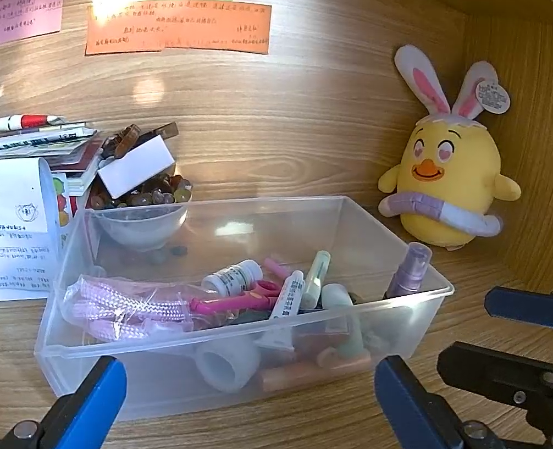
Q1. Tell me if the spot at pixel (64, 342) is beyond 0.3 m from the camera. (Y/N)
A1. N

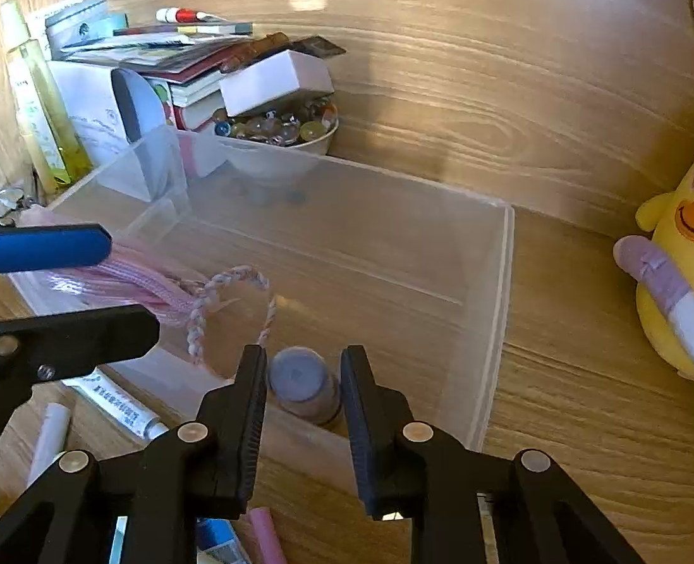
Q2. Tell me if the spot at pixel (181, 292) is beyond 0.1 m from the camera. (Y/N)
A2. Y

